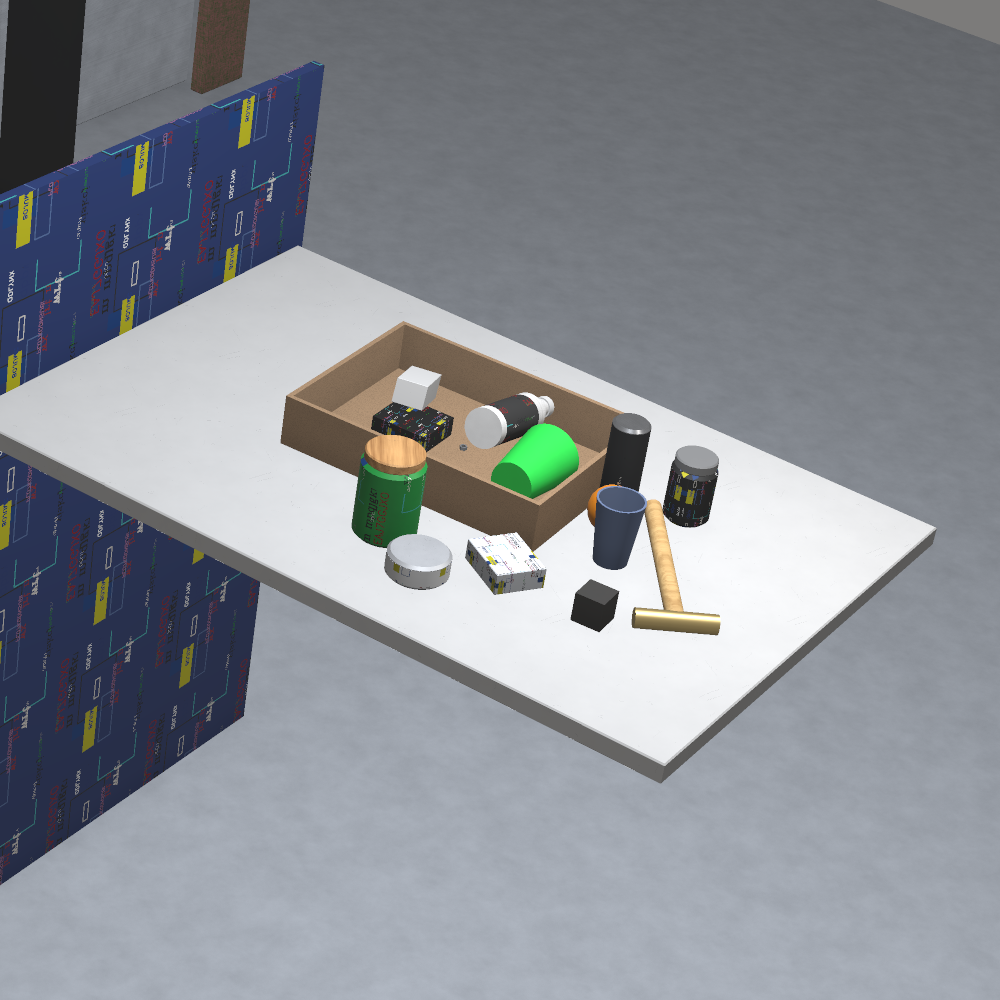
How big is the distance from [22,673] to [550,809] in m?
1.00

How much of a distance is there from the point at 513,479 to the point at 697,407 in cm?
230.2

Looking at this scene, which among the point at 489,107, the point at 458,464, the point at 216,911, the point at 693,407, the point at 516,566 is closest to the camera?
the point at 516,566

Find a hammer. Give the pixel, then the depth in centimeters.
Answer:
[669,587], 374.2 centimeters

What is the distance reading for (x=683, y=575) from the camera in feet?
12.53

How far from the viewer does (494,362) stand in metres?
4.09

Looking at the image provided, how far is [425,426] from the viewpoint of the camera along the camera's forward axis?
3.99 m

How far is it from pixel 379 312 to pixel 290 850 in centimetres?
92.0

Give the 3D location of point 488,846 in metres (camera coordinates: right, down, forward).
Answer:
(-0.019, 0.567, 4.741)

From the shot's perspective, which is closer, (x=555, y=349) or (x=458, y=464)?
(x=458, y=464)

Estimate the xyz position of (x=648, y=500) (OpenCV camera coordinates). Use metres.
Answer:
(0.201, 0.001, 3.925)

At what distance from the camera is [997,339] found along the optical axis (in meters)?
6.60

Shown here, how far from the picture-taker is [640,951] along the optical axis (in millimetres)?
4570

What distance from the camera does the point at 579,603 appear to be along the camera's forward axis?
3.67 meters

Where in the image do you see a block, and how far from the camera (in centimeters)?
[416, 388], 399.3 centimeters

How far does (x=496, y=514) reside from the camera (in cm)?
381.3

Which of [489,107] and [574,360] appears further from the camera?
[489,107]

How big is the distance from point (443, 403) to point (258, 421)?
0.914ft

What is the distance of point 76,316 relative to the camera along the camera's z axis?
158.88 inches
